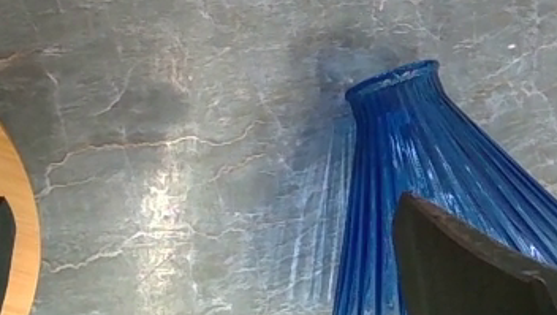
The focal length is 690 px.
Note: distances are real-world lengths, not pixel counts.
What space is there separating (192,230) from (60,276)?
0.147 feet

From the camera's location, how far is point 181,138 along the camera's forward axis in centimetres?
21.9

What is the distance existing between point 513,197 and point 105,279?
0.130m

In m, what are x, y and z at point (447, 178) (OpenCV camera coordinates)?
(0.050, 0.006, 0.214)

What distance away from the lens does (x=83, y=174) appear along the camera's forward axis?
0.684ft

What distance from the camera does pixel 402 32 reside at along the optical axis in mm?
245

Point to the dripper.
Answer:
(450, 200)

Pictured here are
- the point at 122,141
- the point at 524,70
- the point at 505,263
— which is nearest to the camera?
the point at 505,263

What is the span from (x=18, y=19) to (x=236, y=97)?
0.239ft

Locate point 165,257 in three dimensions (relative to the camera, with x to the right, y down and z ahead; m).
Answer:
(-0.038, 0.033, 0.226)

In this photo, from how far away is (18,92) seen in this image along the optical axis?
194mm

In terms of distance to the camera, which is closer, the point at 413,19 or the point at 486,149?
the point at 486,149

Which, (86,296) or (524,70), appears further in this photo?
(524,70)

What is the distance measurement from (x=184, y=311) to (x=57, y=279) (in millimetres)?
45

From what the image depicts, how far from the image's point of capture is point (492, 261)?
10.6 cm

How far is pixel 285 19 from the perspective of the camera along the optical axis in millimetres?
225

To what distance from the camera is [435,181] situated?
8.43 inches

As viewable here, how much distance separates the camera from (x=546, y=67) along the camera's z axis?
27.6 centimetres
